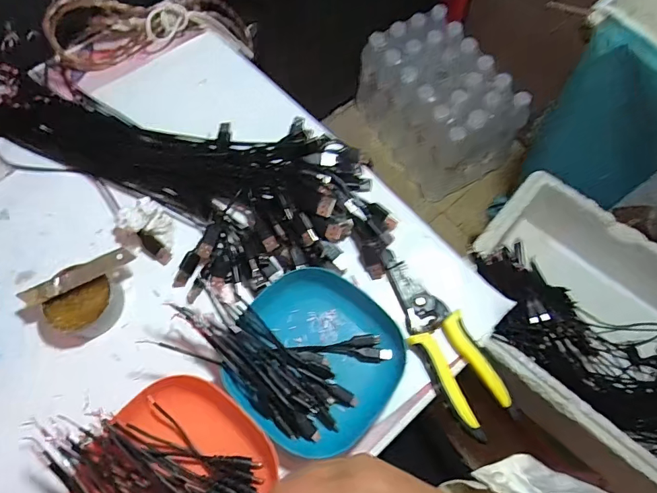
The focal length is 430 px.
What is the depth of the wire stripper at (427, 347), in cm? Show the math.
Endpoints: (382, 262), (480, 422)
Actual size ~ 17.3 cm
Apparent size = sqrt((480 - 382)**2 + (422 - 262)**2) = 188 px
Distance = focal length * actual size / apparent size = 430 * 17.3 / 188 = 39.6 cm
